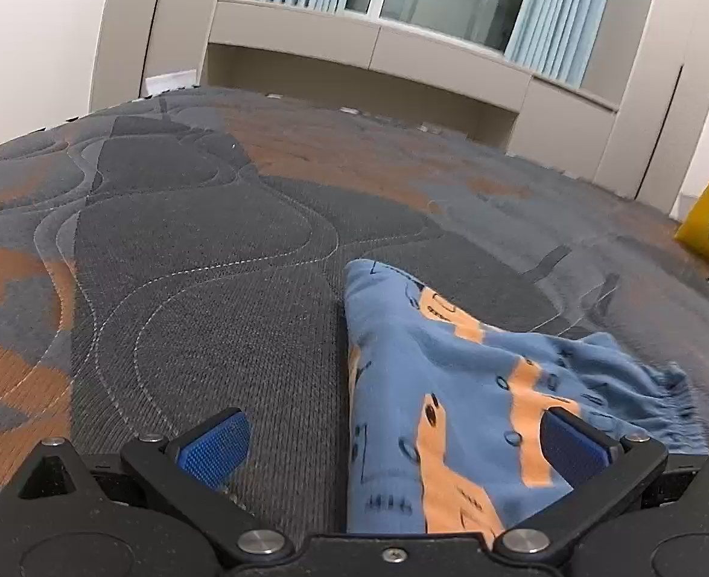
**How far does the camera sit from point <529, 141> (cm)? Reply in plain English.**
Judging by eye, point <529, 141> is 184.6 cm from the camera.

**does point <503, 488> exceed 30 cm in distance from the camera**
nope

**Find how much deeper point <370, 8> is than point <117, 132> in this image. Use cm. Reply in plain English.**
The depth gap between point <117, 132> and the farther point <370, 8> is 155.5 cm.

